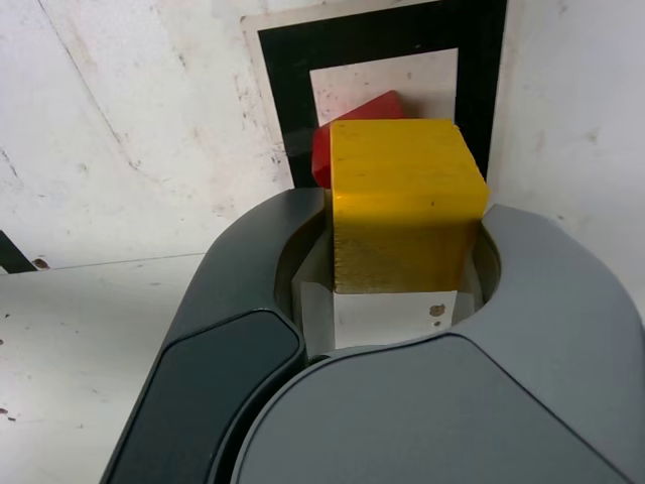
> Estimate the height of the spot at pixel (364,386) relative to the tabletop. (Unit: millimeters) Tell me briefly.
It's 139 millimetres up.
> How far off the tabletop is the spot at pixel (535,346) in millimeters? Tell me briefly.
Its height is 134 millimetres.
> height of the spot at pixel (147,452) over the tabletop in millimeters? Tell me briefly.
It's 146 millimetres up.
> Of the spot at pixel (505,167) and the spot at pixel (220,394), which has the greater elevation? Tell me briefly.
It's the spot at pixel (220,394).
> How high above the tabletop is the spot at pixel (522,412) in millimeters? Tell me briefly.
Its height is 145 millimetres.
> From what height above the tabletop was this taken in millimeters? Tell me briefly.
The camera is at 170 millimetres.
